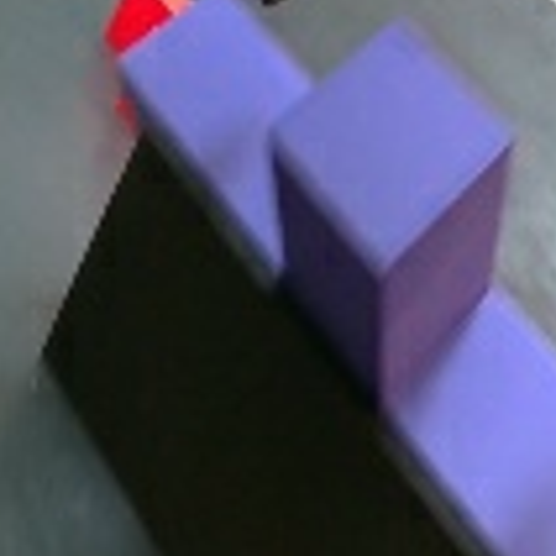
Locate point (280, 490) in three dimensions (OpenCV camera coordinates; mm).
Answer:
(1, 30, 159)

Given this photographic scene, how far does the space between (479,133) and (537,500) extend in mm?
50

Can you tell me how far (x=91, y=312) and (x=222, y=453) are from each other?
0.141 ft

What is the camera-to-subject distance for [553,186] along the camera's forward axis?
426mm

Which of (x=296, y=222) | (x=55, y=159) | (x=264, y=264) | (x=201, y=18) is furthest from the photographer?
(x=55, y=159)

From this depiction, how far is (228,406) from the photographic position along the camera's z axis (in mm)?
167

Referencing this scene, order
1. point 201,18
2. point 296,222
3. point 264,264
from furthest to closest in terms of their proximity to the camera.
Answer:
1. point 201,18
2. point 264,264
3. point 296,222

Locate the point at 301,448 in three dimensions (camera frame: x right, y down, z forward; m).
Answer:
(0.005, 0.024, 0.157)

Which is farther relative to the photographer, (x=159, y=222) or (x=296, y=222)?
(x=159, y=222)

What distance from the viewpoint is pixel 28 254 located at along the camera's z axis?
225mm

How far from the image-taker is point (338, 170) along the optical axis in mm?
134

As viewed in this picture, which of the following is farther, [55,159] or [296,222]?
[55,159]

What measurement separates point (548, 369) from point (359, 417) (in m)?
0.04

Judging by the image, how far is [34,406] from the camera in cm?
18.4

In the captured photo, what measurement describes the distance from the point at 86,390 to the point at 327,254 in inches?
2.92

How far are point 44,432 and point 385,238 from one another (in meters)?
0.09

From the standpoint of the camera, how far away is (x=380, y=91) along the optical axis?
14.0 cm

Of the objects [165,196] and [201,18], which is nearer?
[165,196]

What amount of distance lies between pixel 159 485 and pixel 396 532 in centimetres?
5.5

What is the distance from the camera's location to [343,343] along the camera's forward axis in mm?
153

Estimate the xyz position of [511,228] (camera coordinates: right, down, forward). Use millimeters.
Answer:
(121, -19, 415)

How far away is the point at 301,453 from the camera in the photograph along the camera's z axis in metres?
0.16

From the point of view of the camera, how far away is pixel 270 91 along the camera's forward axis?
188 millimetres
